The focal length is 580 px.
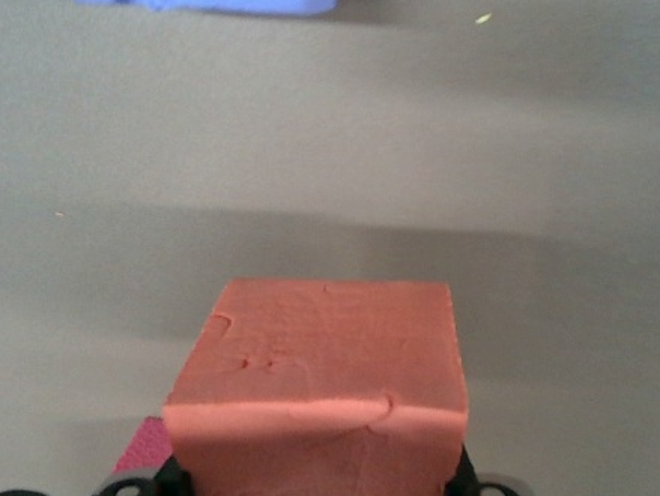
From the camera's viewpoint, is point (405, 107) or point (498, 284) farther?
point (498, 284)

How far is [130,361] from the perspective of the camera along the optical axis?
272 mm

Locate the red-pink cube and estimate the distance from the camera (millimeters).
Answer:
(148, 444), 272 millimeters

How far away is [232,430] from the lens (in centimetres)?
12.0

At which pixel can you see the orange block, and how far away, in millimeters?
(323, 388), 119 millimeters

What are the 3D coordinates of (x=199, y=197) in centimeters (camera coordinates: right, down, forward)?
(-5.1, -2.0, 23.4)

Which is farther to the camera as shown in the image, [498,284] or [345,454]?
[498,284]

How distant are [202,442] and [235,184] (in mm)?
125

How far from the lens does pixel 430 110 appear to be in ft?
0.680

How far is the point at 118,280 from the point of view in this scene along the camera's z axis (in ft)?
0.835

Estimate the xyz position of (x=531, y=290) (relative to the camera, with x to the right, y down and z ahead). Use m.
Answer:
(0.081, 0.017, 0.231)

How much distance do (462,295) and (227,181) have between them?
10.4cm

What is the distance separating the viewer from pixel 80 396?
285mm

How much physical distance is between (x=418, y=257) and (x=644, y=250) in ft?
0.285

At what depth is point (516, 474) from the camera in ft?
0.887

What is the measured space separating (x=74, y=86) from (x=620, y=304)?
8.98 inches

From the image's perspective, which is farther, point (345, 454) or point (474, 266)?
point (474, 266)

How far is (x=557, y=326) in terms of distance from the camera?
0.236 m

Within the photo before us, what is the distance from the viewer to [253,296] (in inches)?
6.15
